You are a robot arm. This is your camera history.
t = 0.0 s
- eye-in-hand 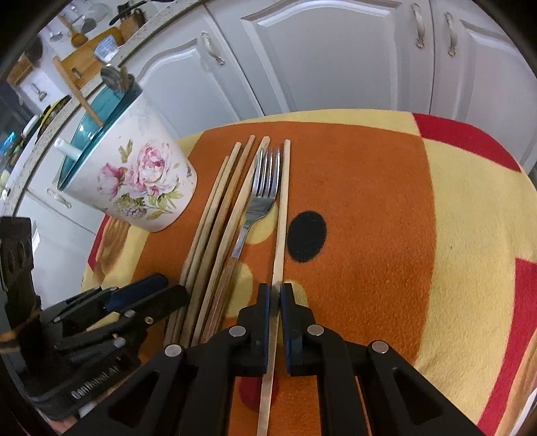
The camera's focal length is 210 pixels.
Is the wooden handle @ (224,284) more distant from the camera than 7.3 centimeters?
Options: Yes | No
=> Yes
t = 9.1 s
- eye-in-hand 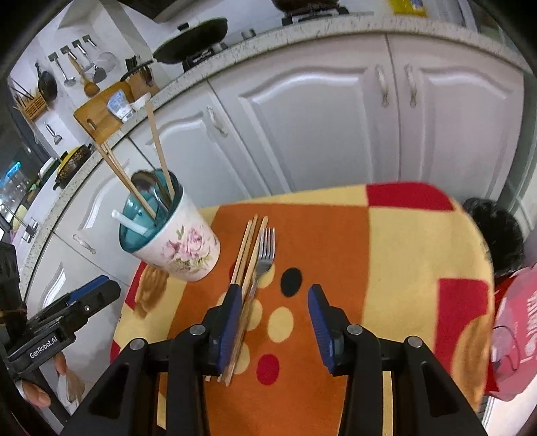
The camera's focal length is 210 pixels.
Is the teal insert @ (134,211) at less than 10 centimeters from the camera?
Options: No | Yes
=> No
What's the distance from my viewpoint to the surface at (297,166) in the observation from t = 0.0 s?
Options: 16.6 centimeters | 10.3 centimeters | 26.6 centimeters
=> 16.6 centimeters
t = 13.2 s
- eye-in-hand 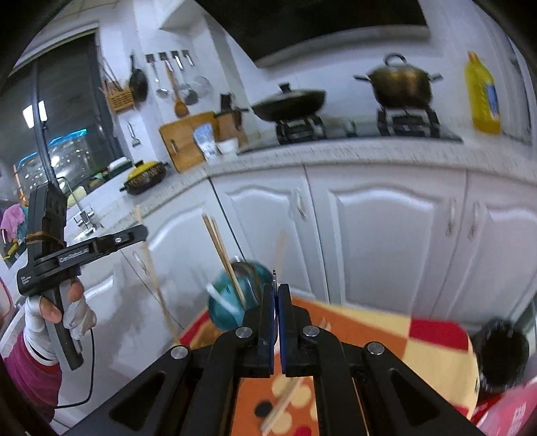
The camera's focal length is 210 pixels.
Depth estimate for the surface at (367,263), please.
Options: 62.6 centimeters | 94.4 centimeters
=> 62.6 centimeters
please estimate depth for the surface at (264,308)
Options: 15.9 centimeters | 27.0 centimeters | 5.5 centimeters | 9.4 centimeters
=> 9.4 centimeters
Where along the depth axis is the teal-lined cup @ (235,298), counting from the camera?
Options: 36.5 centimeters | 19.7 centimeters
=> 36.5 centimeters
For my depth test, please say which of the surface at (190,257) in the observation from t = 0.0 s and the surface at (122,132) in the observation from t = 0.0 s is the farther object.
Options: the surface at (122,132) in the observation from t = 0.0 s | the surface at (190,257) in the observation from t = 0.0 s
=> the surface at (190,257) in the observation from t = 0.0 s
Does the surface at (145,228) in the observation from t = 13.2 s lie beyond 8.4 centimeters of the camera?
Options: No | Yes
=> Yes
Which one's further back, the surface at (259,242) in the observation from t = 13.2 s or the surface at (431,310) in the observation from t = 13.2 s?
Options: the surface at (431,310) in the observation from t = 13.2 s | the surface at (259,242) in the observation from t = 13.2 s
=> the surface at (259,242) in the observation from t = 13.2 s
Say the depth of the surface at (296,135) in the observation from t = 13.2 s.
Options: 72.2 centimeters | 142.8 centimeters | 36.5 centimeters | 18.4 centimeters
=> 72.2 centimeters
